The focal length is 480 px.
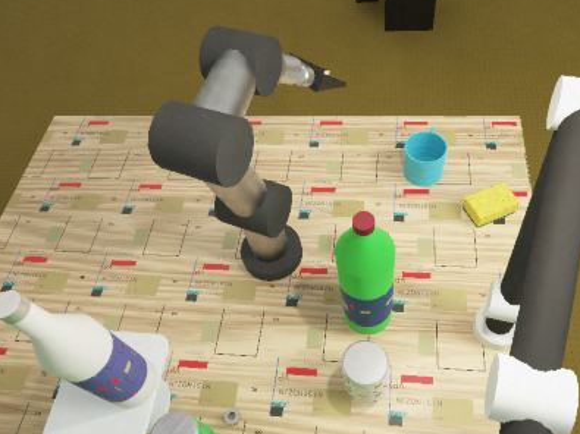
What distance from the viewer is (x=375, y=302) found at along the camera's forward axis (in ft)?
2.432

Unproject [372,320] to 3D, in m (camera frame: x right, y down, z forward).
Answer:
(0.140, 0.175, 0.798)

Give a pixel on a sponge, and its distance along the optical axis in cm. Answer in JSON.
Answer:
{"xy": [491, 204], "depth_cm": 92.5}

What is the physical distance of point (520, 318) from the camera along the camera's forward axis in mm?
430

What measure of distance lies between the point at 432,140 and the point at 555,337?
66.7 cm

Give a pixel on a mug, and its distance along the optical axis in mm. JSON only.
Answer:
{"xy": [425, 151], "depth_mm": 1049}

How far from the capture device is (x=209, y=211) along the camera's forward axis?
1.070m

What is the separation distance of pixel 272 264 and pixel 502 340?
434 millimetres

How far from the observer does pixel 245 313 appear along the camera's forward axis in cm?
92.0

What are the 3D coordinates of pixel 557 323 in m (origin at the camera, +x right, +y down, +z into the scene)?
(0.239, 0.095, 0.410)

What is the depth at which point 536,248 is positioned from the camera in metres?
0.453

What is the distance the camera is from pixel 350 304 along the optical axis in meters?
0.769

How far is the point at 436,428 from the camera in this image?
75.1 cm

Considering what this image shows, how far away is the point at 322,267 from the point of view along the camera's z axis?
949 millimetres

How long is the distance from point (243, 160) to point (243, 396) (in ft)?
1.401

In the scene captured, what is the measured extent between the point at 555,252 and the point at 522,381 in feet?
0.419
